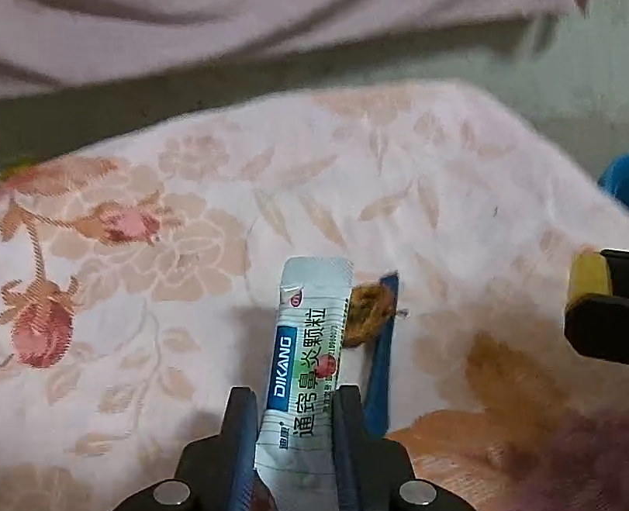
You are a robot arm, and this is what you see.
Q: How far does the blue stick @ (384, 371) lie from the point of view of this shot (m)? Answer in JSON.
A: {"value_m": 0.148}
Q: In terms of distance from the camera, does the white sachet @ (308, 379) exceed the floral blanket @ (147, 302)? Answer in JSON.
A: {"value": false}
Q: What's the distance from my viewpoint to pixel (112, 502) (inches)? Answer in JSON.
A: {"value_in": 4.1}
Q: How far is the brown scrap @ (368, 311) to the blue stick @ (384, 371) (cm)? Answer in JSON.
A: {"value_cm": 2.7}
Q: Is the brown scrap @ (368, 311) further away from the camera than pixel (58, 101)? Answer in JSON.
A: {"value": false}
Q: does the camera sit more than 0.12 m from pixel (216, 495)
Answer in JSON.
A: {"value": false}
